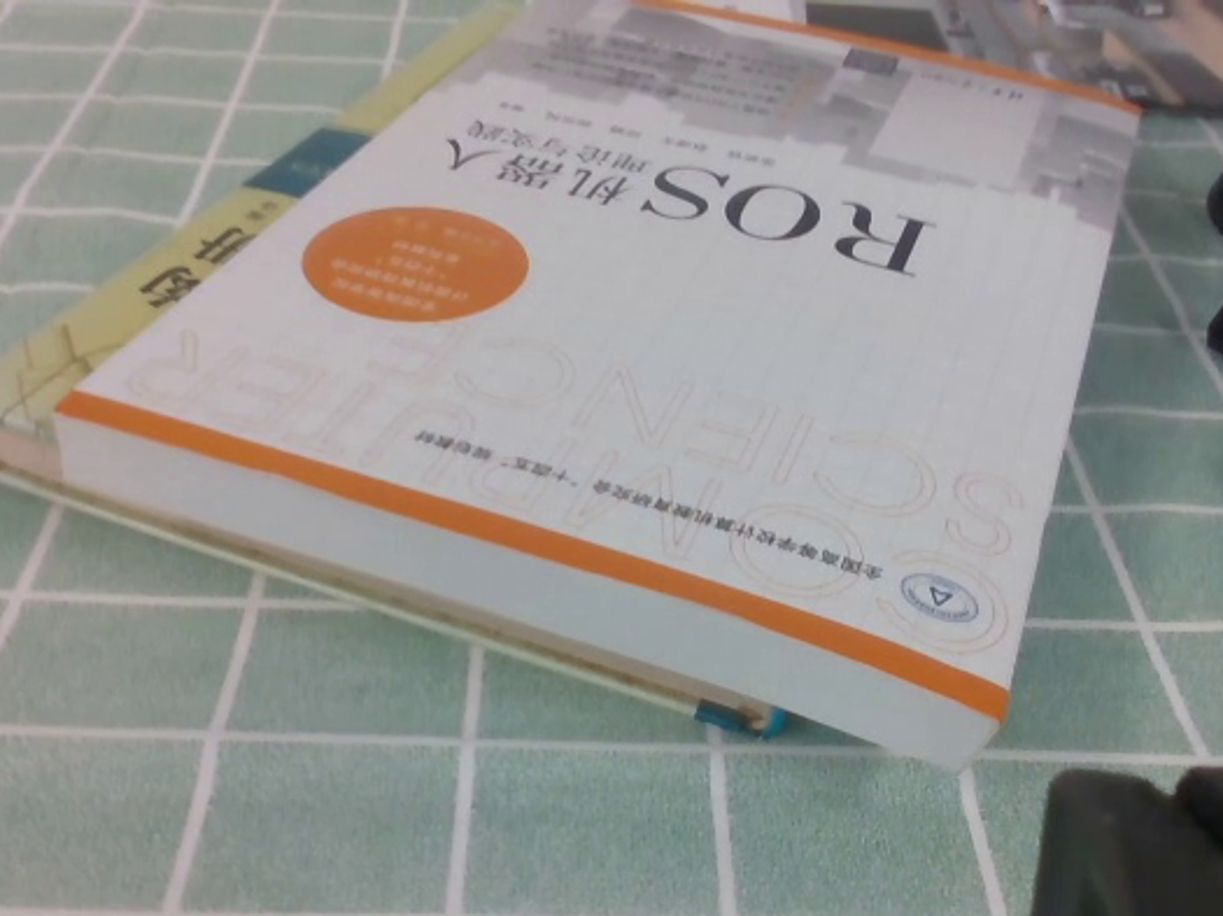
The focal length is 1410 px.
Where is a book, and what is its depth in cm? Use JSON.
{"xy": [585, 376], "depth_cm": 30.2}
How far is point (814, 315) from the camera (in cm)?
32.6
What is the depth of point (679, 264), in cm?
34.4
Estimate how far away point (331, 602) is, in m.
0.299
